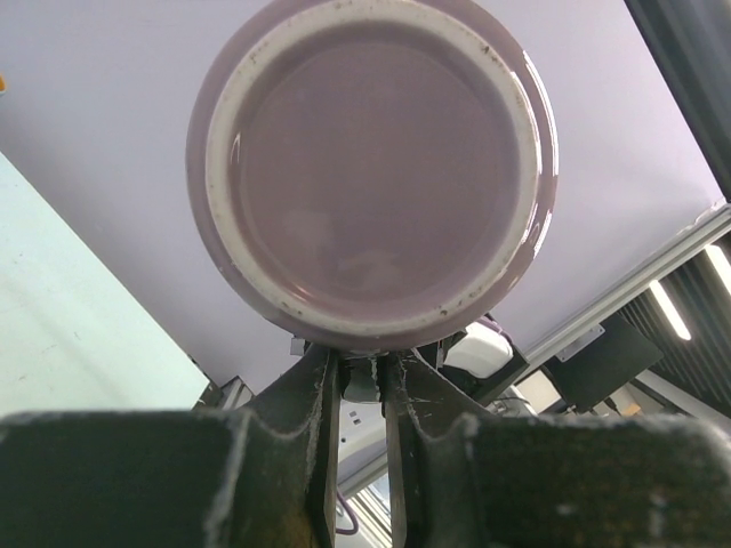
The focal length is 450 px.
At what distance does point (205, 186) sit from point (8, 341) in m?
0.485

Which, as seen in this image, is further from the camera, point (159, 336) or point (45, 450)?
point (159, 336)

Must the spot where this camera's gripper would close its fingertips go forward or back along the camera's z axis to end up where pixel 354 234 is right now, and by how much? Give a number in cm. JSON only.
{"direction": "back", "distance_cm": 4.8}

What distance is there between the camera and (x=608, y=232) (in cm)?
80.6

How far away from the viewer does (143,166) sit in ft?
2.369

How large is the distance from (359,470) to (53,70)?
0.863 meters

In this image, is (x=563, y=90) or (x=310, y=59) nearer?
(x=310, y=59)

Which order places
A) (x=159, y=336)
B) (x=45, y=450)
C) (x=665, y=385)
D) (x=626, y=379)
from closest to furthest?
(x=45, y=450)
(x=159, y=336)
(x=626, y=379)
(x=665, y=385)

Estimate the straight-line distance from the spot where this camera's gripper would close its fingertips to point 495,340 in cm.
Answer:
39.6

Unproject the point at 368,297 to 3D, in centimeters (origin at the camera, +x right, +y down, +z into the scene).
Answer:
(0.0, 0.5, 10.3)

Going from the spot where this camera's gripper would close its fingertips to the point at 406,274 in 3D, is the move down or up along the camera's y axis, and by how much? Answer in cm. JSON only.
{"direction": "up", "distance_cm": 1.8}

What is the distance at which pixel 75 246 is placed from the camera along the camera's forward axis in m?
0.647

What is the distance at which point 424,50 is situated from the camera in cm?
9.2

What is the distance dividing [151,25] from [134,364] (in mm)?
513

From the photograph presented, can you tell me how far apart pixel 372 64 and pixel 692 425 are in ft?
0.280

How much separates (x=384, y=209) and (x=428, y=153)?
0.016 m

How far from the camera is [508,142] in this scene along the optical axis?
0.095 m

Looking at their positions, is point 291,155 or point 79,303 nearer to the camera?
point 291,155

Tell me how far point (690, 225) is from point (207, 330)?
35.50 inches

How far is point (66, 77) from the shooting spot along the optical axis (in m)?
0.686

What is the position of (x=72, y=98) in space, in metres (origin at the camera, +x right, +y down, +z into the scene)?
(-0.466, -0.281, 0.693)

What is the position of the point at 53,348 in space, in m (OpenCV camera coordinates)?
(-0.347, 0.078, 0.484)

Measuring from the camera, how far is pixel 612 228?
80.5cm

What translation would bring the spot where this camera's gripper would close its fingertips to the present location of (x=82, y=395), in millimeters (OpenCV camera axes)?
(-309, 110, 329)

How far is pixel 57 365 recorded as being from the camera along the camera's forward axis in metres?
0.475

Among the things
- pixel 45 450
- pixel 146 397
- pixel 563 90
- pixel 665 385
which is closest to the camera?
pixel 45 450

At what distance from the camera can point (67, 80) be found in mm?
688
